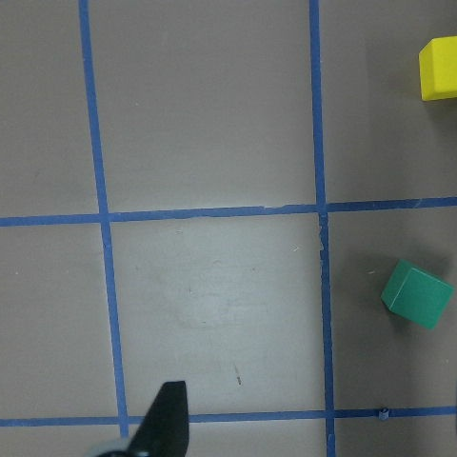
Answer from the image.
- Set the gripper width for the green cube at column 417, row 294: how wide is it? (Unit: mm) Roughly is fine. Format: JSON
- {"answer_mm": 62}
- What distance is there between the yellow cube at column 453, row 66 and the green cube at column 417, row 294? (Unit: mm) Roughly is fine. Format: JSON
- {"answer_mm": 220}
